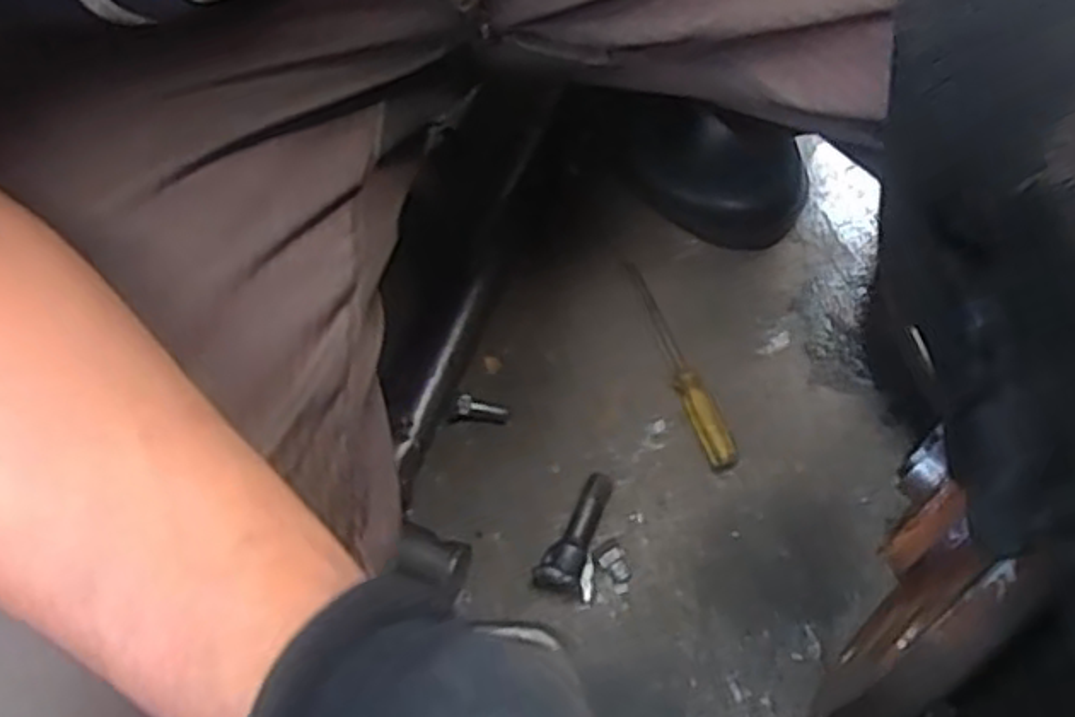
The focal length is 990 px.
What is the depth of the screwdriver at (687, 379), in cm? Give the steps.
Edge pixels: (629, 262), (729, 468)
True size parallel to the image plane ≈ 14.9 cm
Size in the image = √((729 - 629)² + (468 - 262)²) = 229 px
Depth = focal length × true size / size in the image = 990 × 14.9 / 229 = 64.4 cm
